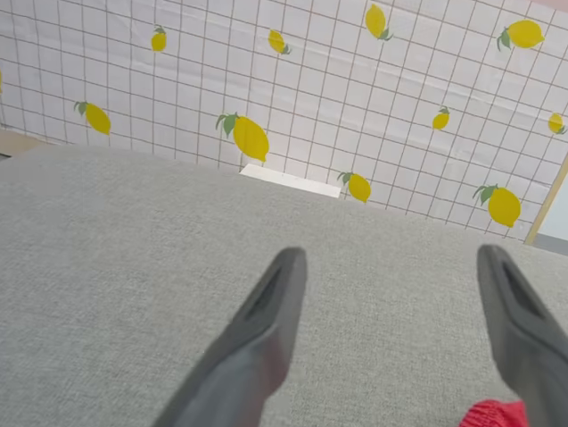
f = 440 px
Q1. Tell me the distance between the camera and the wall panel near 305,59.
A1. approx. 87 cm

Q2. How far off is the surface at 395,189 from whoever took this picture?
A2. approx. 95 cm

Q3. Range to the surface at 153,72?
A3. approx. 96 cm

Q4. Distance from camera to the surface at 146,79: does it exceed 180 cm? Return a boolean.
A4. false

Q5. Work out how much farther the surface at 279,70 lies from the camera than the surface at 399,374 does.
A5. approx. 64 cm

Q6. Compute the norm of the vector from the wall panel near 305,59 to the surface at 63,123.
A6. approx. 56 cm

Q7. Distance from camera to the surface at 63,123: does it exceed 43 cm? Return a boolean.
A7. true

Q8. Kindly provide the distance between the surface at 279,70 and the surface at 399,374.
A8. approx. 75 cm

